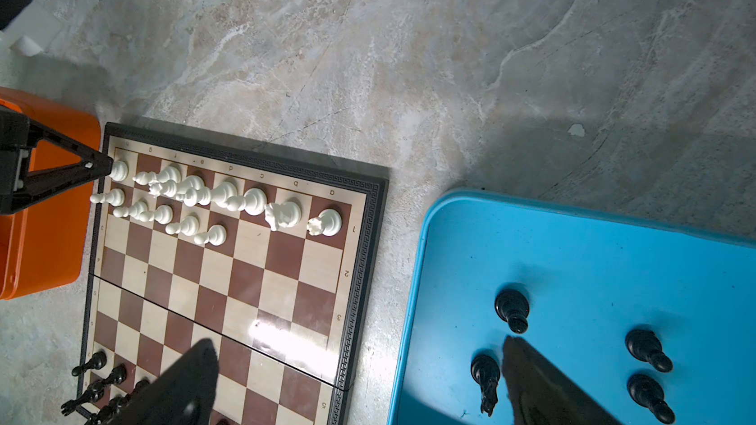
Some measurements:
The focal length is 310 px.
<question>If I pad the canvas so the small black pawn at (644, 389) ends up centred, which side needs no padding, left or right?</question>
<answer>Left</answer>
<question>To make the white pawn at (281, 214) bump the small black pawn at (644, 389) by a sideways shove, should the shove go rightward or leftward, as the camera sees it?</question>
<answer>Rightward</answer>
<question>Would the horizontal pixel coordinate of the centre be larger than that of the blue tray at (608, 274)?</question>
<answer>No</answer>
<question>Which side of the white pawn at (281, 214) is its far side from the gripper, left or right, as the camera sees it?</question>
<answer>Left</answer>
